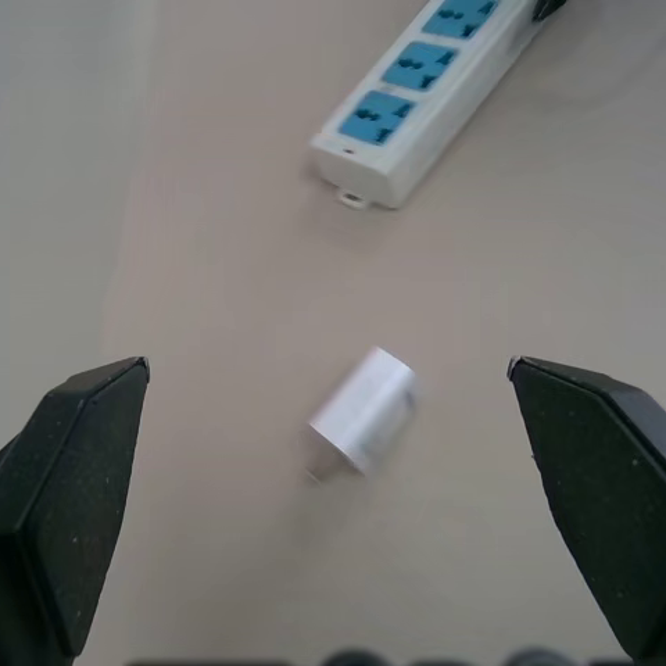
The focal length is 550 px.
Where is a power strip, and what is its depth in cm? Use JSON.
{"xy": [394, 125], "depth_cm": 29.1}
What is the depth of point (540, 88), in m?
0.305
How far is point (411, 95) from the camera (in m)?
0.296
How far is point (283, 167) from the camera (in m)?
0.354
